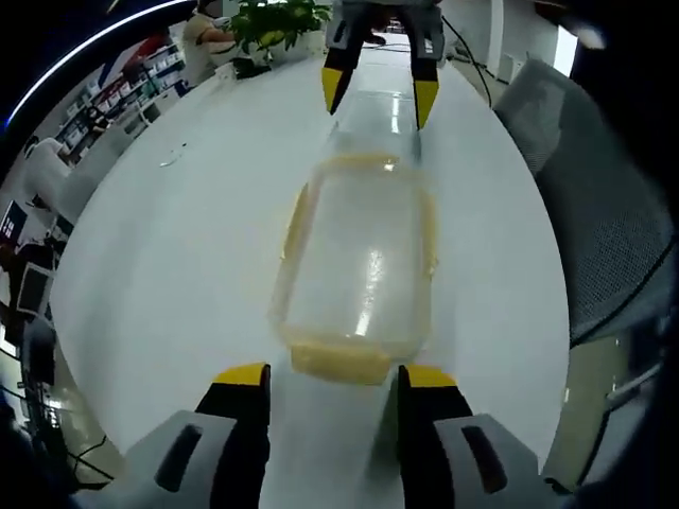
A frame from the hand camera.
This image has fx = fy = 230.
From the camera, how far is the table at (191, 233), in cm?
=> That's 20.8 cm.
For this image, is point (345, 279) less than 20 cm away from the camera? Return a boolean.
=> True
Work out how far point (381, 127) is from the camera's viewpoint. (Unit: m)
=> Around 0.252 m.
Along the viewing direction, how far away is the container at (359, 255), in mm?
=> About 172 mm from the camera.
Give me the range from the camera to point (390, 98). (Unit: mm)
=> About 298 mm from the camera.
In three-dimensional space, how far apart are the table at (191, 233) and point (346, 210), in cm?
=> Somewhere around 16.8 cm.
